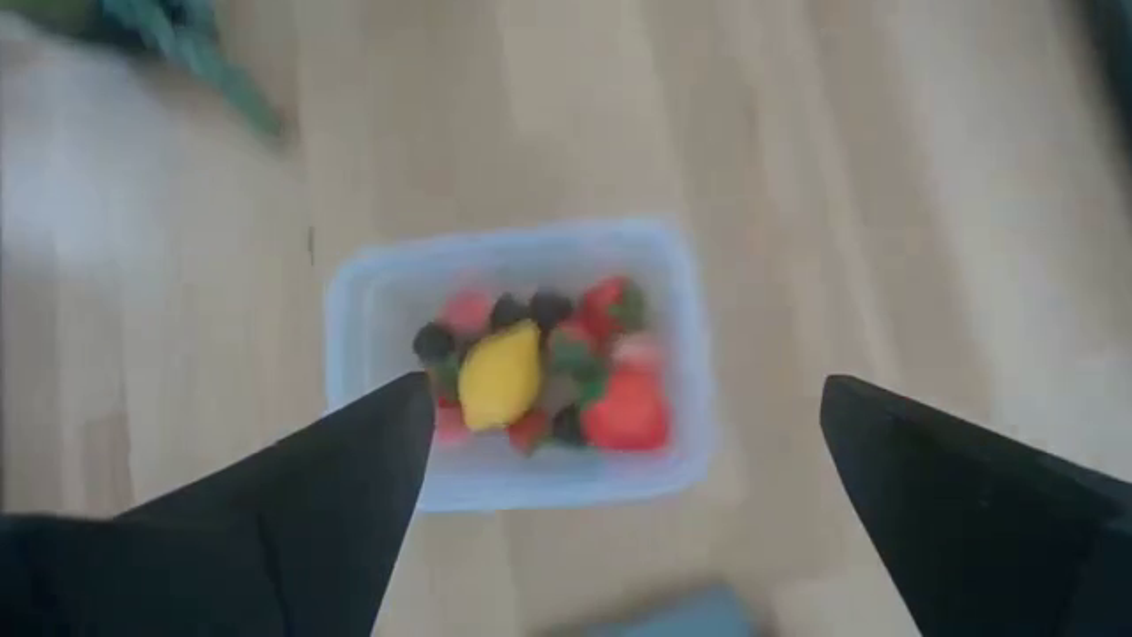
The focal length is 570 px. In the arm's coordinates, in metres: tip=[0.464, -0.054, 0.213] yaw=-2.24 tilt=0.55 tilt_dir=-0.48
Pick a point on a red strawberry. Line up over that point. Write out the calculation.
Red strawberry: pixel (627, 413)
Going straight down, the gripper lands at: (630, 421)
Error right in the image: about -0.002 m
Error up in the image: about 0.004 m
Image right, in the arm's axes = (cos(yaw), sin(yaw)) = (cos(-2.24), sin(-2.24)) = (-0.620, -0.784)
Image up, in the arm's axes = (-sin(yaw), cos(yaw)) = (0.784, -0.620)
Move = error right * image right + error up * image up = -0.002 * (-0.620, -0.784) + 0.004 * (0.784, -0.620) = (0.004, -0.001) m
New position = tip + move = (0.464, -0.054) + (0.004, -0.001) = (0.468, -0.055) m
Distance to move = sqrt(0.004^2 + (-0.001)^2) = 0.004 m
Lined up to begin with (within 0.02 m)? 0.004 < 0.02, so yes
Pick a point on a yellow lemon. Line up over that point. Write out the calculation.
Yellow lemon: pixel (501, 372)
Going straight down, the gripper lands at: (630, 421)
Error right in the image: about -0.067 m
Error up in the image: about 0.025 m
Image right, in the arm's axes = (cos(yaw), sin(yaw)) = (cos(-2.24), sin(-2.24)) = (-0.620, -0.784)
Image up, in the arm's axes = (-sin(yaw), cos(yaw)) = (0.784, -0.620)
Move = error right * image right + error up * image up = -0.067 * (-0.620, -0.784) + 0.025 * (0.784, -0.620) = (0.061, 0.037) m
New position = tip + move = (0.464, -0.054) + (0.061, 0.037) = (0.525, -0.017) m
Distance to move = sqrt(0.061^2 + 0.037^2) = 0.071 m
Lined up to begin with (within 0.02 m)? 0.071 >= 0.02, so no
